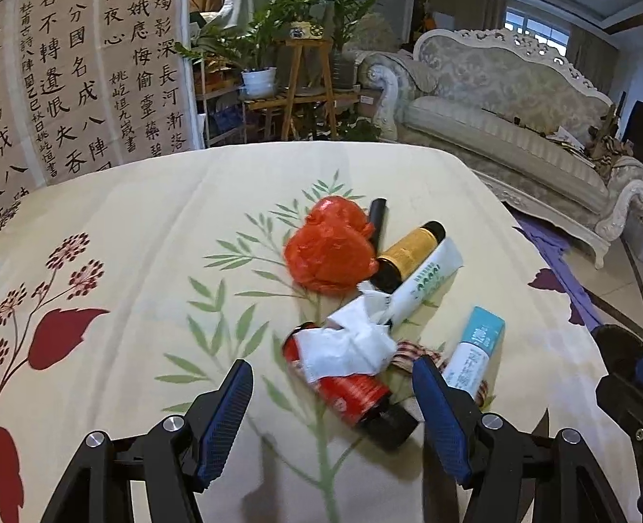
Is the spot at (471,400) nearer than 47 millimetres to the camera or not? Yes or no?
no
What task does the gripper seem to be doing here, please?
Possibly picking up or sorting tabletop items.
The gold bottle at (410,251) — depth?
181 millimetres.
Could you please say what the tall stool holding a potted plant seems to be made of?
The stool appears to be made of wood.
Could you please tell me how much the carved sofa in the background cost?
The photo can't show its price.
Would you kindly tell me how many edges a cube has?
Twelve edges.
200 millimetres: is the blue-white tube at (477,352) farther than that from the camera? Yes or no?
no
